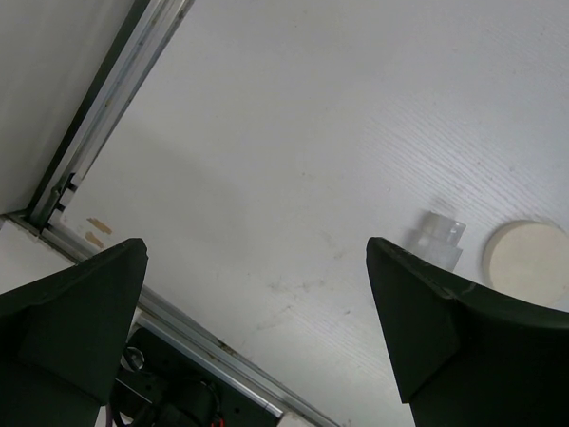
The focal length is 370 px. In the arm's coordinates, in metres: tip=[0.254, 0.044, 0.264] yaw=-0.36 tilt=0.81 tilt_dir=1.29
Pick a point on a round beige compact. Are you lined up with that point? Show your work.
Round beige compact: pixel (525, 260)
Where the gripper would land if it went straight down: (283, 200)
Gap right in the picture ≈ 0.254 m
Gap up in the picture ≈ -0.064 m
Picture right, in the arm's axes = (cos(yaw), sin(yaw)) = (cos(-0.36), sin(-0.36)) = (0.936, -0.352)
Picture up, in the arm's axes = (-sin(yaw), cos(yaw)) = (0.352, 0.936)
Move = gap right · picture right + gap up · picture up = 0.254 · (0.936, -0.352) + (-0.064) · (0.352, 0.936) = (0.215, -0.149) m
Target = tip + move = (0.254, 0.044) + (0.215, -0.149) = (0.469, -0.105) m
Distance to move = √(0.215² + (-0.149)²) = 0.262 m
Lined up (within 0.02 m)? 0.262 ≥ 0.02, so no
